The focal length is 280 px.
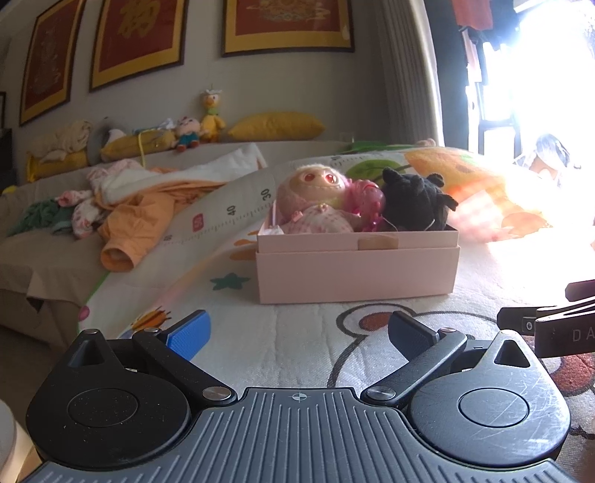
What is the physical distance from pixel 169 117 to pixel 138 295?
1124mm

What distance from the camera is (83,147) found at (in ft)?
3.842

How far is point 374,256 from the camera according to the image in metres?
0.243

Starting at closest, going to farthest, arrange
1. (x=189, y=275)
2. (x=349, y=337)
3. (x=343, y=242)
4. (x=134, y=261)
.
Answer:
1. (x=349, y=337)
2. (x=343, y=242)
3. (x=189, y=275)
4. (x=134, y=261)

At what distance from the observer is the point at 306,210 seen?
30.1 centimetres

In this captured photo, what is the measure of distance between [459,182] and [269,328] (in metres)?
0.454

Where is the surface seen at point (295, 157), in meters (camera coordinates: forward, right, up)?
(1.127, -0.009, 0.369)

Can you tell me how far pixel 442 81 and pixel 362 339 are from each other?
1.267 m

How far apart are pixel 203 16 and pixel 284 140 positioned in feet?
3.082

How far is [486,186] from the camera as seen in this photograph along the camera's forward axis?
441 mm

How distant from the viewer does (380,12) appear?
2.759 feet

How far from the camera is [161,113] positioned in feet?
4.089

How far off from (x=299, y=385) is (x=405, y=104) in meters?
1.037

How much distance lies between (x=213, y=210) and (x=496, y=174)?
2.289 feet

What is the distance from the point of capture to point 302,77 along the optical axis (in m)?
1.219

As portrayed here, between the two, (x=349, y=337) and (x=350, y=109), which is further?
(x=350, y=109)

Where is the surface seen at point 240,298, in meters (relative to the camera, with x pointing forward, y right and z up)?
(0.272, -0.058, -0.053)

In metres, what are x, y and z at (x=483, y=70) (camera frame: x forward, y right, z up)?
(1.692, 1.659, 1.567)

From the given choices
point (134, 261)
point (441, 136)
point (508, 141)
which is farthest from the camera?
point (508, 141)

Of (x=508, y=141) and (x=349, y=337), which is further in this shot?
(x=508, y=141)

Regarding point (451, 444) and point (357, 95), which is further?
point (357, 95)

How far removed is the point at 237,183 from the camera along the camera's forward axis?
2.452ft

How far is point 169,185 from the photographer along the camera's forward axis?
86.9cm
